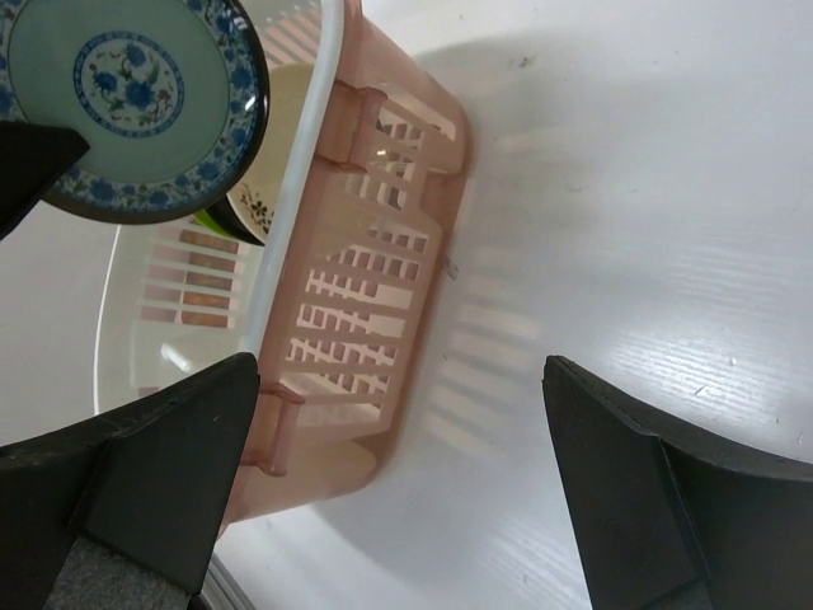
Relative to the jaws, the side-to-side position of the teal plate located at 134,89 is 6.1 in to the left.
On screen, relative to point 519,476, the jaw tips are higher.
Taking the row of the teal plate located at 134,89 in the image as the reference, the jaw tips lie below it.
